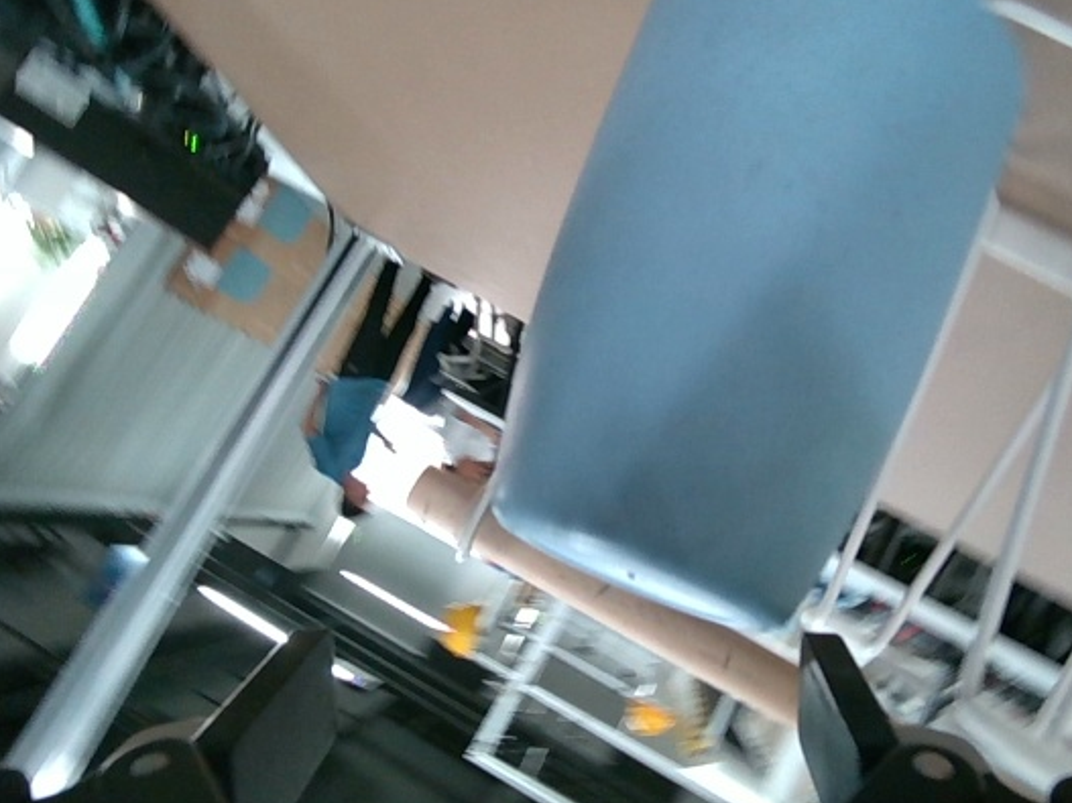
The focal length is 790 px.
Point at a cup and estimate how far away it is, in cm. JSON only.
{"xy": [753, 271], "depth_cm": 11.9}
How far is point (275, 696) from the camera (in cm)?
12.3
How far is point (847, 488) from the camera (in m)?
0.13
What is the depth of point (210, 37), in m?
0.53
